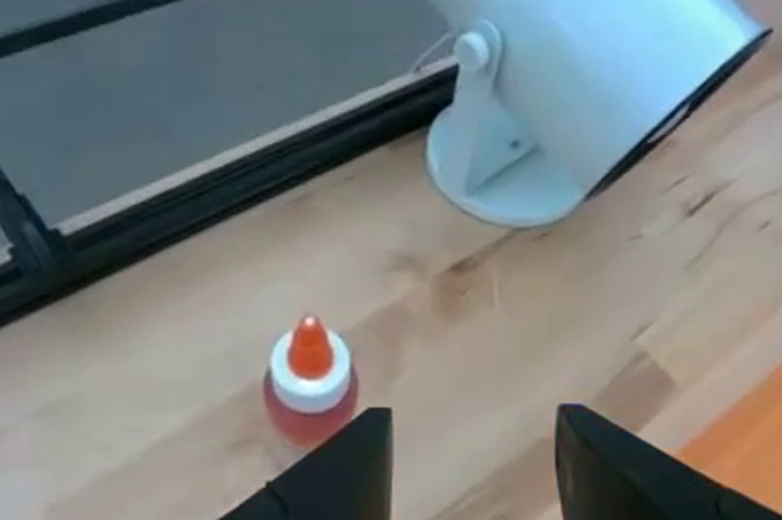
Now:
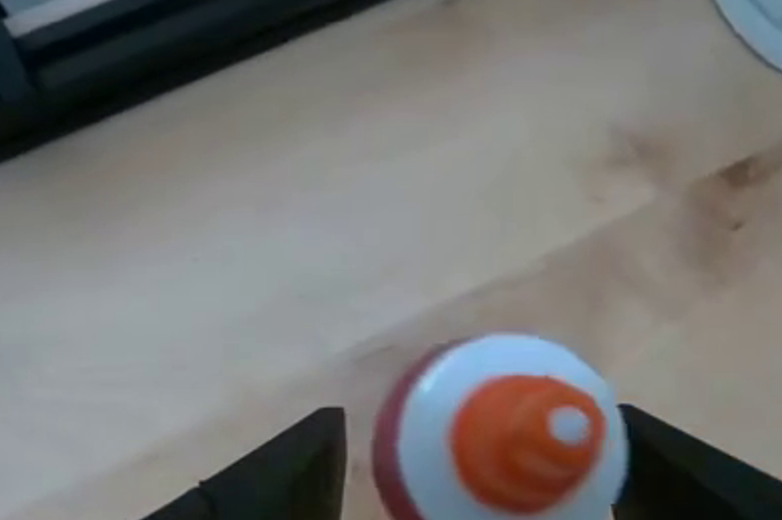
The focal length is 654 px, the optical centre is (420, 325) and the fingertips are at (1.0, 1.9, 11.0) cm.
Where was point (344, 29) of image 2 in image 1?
[244, 216]
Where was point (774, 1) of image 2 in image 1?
[460, 183]
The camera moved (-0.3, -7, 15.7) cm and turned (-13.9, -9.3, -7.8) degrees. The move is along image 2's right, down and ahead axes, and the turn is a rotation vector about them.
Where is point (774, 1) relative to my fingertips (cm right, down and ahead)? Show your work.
Match in image 1: (460, 183)
Lens distortion: small
Without the rotation = (460, 183) rotated by (13.9, 9.3, 7.8) degrees = (610, 13)
Disparity in x = 610 − 774 = -164 px
Pixels from centre = 610 − 420 = 190 px
Depth = (focal length × move right − pixels from centre × move ahead) / disparity = (654 × (-0.3) − 190 × 15.7) / (-164) = (-196.2 − 2983) / (-164) = -3179.2 / (-164) = 19.4 cm
Right of the camera ≈ 10.7 cm
Down from the camera ≈ -9.8 cm
From the fingertips = (right, down, depth) − fingertips = (10.7, -9.8, 19.4) − (1.0, 1.9, 11.0) = (9.7, -11.7, 8.4) cm
If I closed now, would that point be between the fingertips? no
